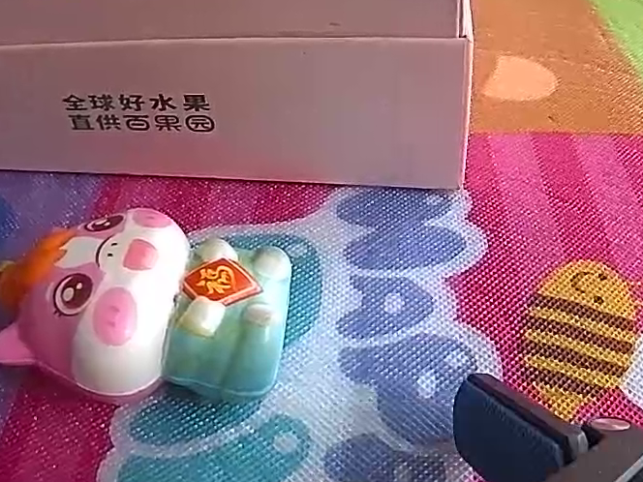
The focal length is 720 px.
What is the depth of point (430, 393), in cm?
15.5
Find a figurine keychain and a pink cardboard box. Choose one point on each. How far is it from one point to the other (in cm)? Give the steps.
Figurine keychain: at (121, 307), depth ≈ 14.5 cm
Pink cardboard box: at (299, 79), depth ≈ 19.6 cm
Gap across the image ≈ 7.0 cm
Depth gap = 19.6 - 14.5 = 5.1 cm
Straight-line distance = √(gap across the image² + depth gap²) = √(7.0² + 5.1²) = 8.7 cm
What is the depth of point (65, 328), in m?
0.146
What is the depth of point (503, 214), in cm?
19.6
